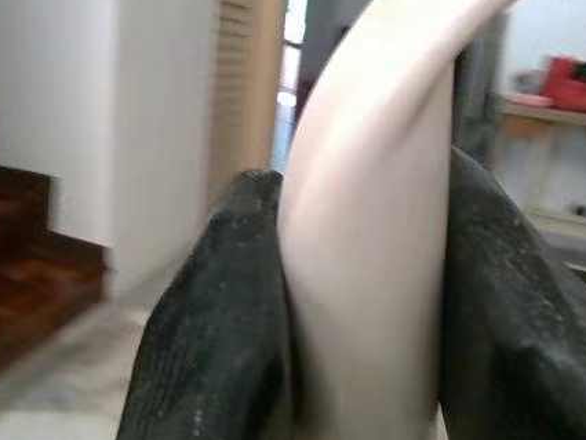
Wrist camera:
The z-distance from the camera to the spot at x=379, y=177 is 61 millimeters.
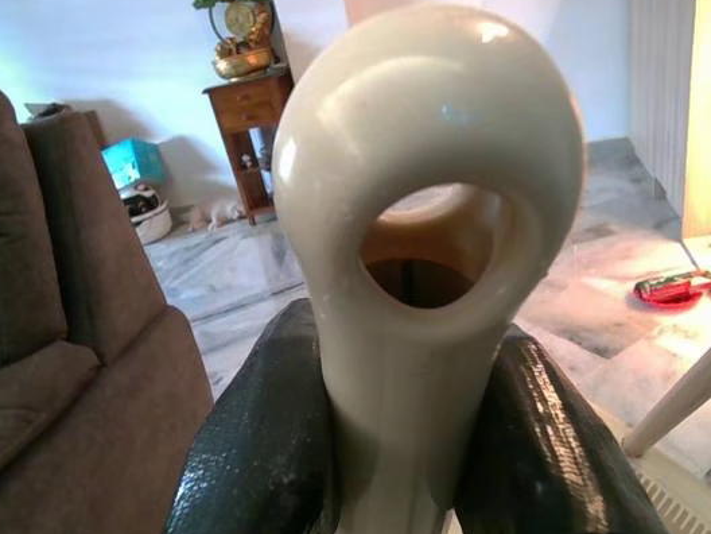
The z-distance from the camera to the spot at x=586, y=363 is 1310 millimeters.
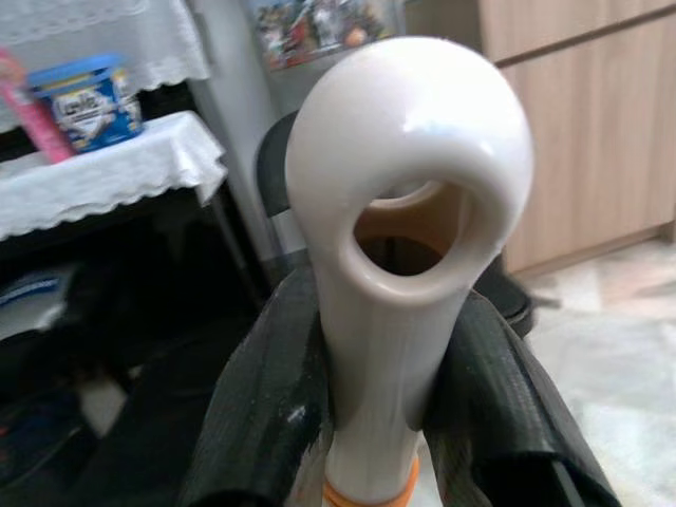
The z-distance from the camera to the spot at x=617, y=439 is 853 millimeters.
